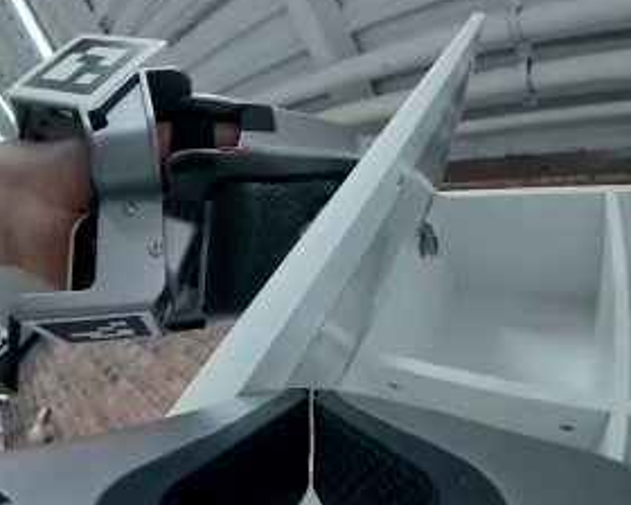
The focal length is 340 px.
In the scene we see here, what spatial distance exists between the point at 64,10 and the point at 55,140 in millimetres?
3123

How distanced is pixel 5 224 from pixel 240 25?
1949 millimetres

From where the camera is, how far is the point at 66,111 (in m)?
0.126

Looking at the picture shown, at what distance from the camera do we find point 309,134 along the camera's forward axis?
0.540ft

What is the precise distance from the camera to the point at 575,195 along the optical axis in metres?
0.419

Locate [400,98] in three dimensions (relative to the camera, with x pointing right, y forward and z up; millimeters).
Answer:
(301, 1109, 544)

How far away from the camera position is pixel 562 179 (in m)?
0.867

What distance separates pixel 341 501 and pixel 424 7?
5.099 feet

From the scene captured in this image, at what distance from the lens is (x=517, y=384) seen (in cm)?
28.0

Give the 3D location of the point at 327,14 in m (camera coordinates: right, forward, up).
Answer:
(0.052, 1.251, 1.013)

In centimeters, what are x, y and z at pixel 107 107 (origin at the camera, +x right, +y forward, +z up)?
(-8.8, 12.3, 6.0)

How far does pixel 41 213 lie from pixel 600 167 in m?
1.219

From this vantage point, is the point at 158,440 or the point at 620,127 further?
the point at 620,127

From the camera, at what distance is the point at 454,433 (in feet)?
0.259

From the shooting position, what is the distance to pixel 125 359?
1.181m

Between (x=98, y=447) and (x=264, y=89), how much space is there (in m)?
2.087

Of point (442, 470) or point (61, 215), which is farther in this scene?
point (61, 215)

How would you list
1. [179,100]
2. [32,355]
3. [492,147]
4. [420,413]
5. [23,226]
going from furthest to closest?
[32,355]
[492,147]
[179,100]
[23,226]
[420,413]

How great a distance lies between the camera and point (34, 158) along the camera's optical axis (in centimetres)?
12.4

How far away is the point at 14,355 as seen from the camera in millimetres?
1012

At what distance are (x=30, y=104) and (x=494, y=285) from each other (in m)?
0.701

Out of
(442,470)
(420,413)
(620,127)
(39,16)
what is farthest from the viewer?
(39,16)

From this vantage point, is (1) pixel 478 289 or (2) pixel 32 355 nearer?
(1) pixel 478 289
